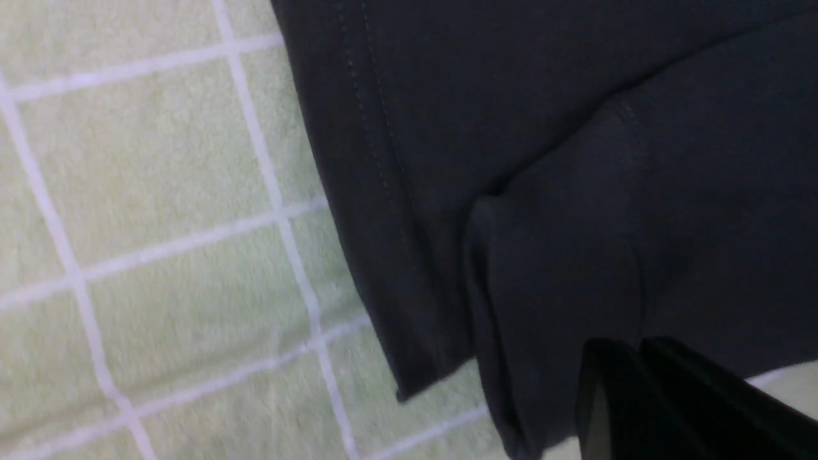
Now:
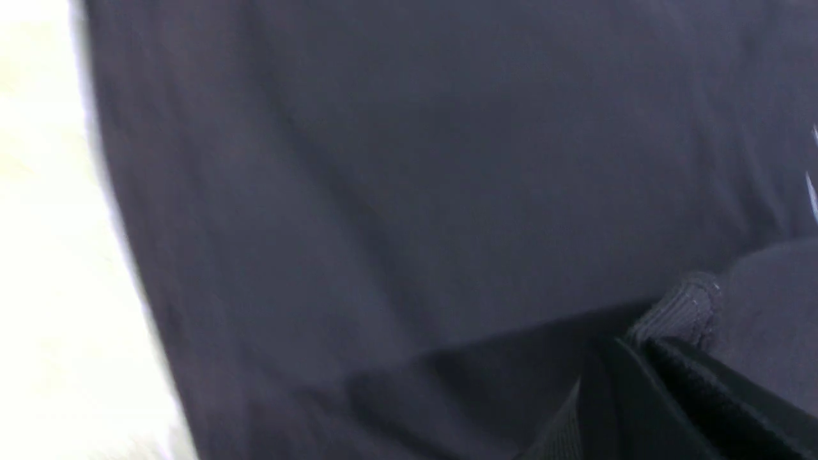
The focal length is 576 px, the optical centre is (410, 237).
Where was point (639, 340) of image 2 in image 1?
on the gripper
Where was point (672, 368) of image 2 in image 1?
on the gripper
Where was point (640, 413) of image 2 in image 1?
on the gripper
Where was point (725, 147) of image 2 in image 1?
out of view
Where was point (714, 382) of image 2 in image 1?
on the gripper
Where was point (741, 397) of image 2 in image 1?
on the gripper
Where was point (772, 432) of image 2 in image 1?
on the gripper
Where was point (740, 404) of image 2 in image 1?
on the gripper
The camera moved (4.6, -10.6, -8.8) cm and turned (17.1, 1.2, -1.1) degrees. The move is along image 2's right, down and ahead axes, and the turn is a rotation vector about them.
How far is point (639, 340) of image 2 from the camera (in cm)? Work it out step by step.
Same point in image 1: it moves with the camera, so can't triangulate
Depth ≈ 11.3 cm
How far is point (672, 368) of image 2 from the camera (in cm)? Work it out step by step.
Same point in image 1: it moves with the camera, so can't triangulate
Depth ≈ 10.2 cm
